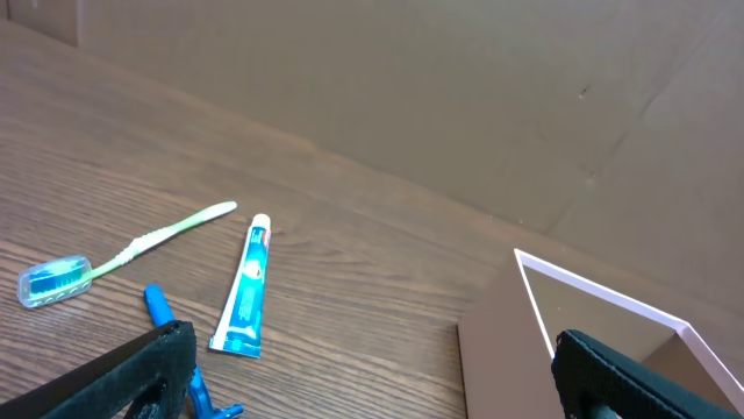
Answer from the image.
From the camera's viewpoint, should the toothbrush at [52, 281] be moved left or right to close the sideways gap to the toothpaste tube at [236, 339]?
right
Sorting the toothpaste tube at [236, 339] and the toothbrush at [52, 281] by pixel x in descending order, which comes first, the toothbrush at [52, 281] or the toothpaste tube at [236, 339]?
the toothpaste tube
